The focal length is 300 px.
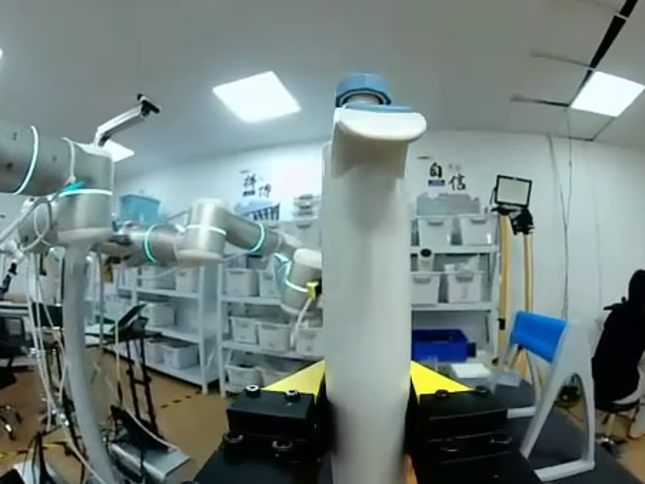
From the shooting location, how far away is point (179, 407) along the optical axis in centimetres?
209.2

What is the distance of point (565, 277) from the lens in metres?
2.107

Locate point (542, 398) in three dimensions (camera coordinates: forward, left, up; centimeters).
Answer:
(29.6, -30.0, -22.1)

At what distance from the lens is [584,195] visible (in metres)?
2.154

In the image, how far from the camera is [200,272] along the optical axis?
267.3 cm

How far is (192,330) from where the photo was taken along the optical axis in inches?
123.18

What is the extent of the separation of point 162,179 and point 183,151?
719mm

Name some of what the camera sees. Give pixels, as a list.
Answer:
- pipette (366, 337)

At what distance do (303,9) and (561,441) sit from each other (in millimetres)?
2170

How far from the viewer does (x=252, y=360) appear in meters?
2.782

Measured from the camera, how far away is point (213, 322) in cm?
296.1

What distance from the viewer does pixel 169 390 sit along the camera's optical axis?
2.430 meters

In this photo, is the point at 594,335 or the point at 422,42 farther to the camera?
the point at 594,335

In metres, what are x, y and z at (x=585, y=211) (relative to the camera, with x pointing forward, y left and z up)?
(2.132, -2.565, 0.345)

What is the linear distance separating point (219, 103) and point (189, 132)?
2.442ft

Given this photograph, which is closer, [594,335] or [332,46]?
[332,46]

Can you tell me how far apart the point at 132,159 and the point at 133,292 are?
1903mm

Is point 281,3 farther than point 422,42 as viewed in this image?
No
